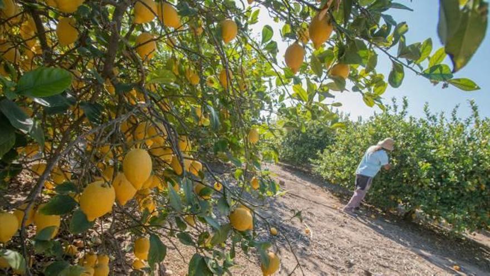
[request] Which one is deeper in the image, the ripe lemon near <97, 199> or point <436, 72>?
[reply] point <436, 72>
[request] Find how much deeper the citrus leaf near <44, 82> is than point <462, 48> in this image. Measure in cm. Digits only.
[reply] 33.9
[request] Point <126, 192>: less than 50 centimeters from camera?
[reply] no
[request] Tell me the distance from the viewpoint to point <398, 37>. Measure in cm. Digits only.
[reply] 89.6
